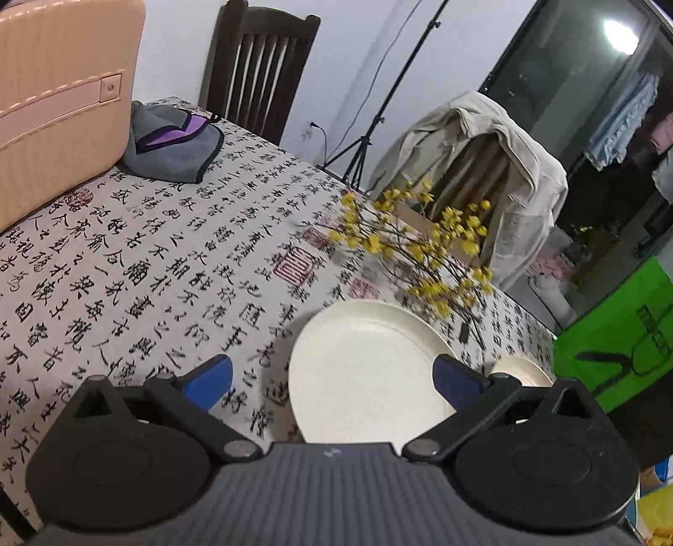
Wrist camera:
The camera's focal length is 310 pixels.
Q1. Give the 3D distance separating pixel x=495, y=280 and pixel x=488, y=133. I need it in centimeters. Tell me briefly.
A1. The straight-line distance between pixel x=495, y=280 and pixel x=488, y=133 is 55.0 centimeters.

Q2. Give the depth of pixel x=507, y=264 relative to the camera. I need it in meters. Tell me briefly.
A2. Looking through the camera, pixel x=507, y=264 is about 1.048 meters away.

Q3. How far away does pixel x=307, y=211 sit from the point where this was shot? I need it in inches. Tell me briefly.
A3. The distance from the camera to pixel x=307, y=211 is 17.2 inches.

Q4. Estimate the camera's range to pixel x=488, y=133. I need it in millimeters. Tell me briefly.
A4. The camera is separated from pixel x=488, y=133 by 892 millimeters.

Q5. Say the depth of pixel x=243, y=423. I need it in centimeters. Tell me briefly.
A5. The camera is separated from pixel x=243, y=423 by 22.6 centimeters.

